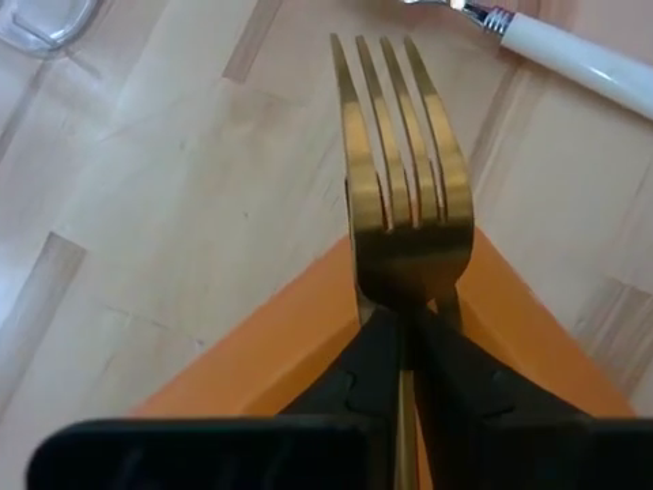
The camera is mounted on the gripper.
Question: The gold fork at column 400, row 191 and the surface at column 157, row 312: which of them is farther from the lens?
Answer: surface at column 157, row 312

Question: Please report how much more distance separates the camera from the surface at column 216, row 56 than from the surface at column 265, row 392. Report lengths in meters. Just the number.
Answer: 0.080

Question: Please compare the surface at column 362, row 302 and the surface at column 63, row 177 and say which is nearer to the camera.
Answer: surface at column 362, row 302

Question: how far the surface at column 642, row 327 from the surface at column 157, row 312
Report lengths in meters. Just the number.
Answer: 0.188

Question: What's the depth of the surface at column 184, row 357 in this frame in meters? Just the number.
Answer: 0.185

Question: how far the surface at column 63, row 177 from the gold fork at column 400, row 191
Report lengths in meters. Just the number.
Answer: 0.185

Question: Tell me the distance from the camera to the surface at column 642, row 327. Report lengths in meters. Just the number.
Answer: 0.144

Question: Determine the distance from the surface at column 216, row 56 to the surface at column 265, row 392. Report lengths in meters. Just the number.
Answer: 0.153

